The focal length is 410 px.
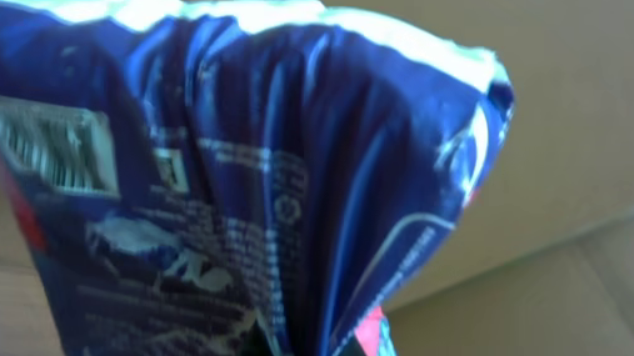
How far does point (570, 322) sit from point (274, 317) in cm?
77.0

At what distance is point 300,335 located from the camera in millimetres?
71

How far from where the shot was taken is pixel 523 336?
706 mm

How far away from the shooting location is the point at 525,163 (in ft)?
1.484

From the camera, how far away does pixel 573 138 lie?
17.28 inches

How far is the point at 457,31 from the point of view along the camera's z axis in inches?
11.10

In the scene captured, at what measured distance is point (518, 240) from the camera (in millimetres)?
652

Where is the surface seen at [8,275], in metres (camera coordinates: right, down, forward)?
(-0.261, 0.083, 0.330)

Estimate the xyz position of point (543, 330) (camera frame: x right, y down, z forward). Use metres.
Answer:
(0.377, 0.255, 0.695)

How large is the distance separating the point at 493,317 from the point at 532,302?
0.228ft

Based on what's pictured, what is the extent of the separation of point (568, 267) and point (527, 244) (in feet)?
0.297

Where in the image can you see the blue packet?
(254,196)

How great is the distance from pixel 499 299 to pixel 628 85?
0.462m

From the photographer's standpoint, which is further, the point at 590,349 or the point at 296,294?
the point at 590,349

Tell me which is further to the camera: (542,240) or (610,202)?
(542,240)

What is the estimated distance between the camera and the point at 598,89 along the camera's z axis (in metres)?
0.382

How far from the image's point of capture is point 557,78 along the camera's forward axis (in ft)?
1.155

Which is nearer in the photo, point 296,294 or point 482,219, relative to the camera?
point 296,294
